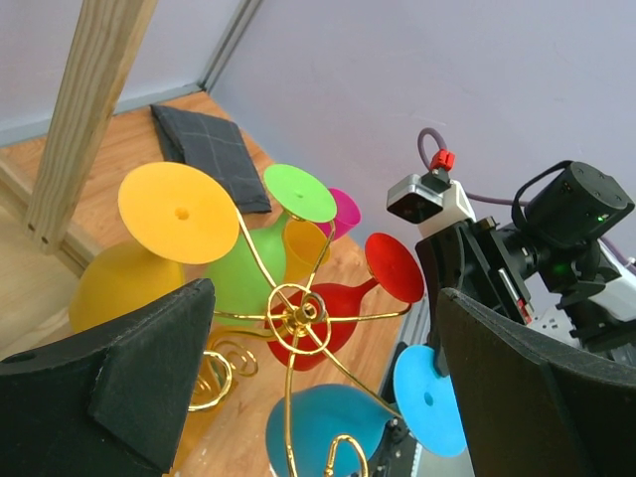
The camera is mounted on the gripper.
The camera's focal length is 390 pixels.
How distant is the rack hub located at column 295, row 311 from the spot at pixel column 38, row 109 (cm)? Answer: Best guess: 58.1 centimeters.
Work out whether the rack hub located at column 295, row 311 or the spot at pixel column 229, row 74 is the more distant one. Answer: It would be the spot at pixel column 229, row 74.
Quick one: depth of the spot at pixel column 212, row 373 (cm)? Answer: It's roughly 36.4 centimeters from the lens.
